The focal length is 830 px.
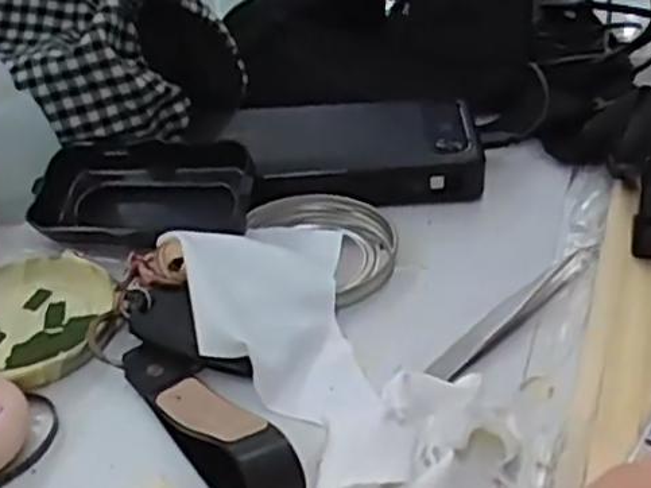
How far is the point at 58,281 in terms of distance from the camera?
0.383 meters

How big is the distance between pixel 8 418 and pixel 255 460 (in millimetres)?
96

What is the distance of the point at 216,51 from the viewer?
48.3 cm

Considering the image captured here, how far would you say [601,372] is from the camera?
31.0 centimetres

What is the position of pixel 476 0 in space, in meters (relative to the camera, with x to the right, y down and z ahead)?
(0.089, -0.144, 0.494)

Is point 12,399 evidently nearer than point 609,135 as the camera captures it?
Yes

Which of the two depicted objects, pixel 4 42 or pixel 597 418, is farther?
pixel 4 42

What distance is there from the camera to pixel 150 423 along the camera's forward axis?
1.022 feet

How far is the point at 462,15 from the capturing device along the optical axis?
499 millimetres

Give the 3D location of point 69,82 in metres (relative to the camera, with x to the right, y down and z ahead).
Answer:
(-0.131, -0.082, 0.421)

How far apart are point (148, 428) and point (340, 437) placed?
0.078m

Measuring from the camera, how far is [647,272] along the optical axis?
358mm

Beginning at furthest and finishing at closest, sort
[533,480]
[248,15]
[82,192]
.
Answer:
[248,15], [82,192], [533,480]

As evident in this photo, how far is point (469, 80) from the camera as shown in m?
0.498

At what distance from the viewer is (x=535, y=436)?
29.6 cm

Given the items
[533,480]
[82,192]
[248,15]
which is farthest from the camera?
[248,15]

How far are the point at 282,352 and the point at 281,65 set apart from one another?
9.16 inches

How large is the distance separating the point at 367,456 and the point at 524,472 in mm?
57

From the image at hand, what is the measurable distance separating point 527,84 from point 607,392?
0.730 ft

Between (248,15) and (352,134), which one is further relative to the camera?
(248,15)

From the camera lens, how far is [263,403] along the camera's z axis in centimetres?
31.5

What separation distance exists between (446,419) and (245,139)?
20.1cm

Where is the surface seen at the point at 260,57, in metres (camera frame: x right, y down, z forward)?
(-0.038, -0.111, 0.492)
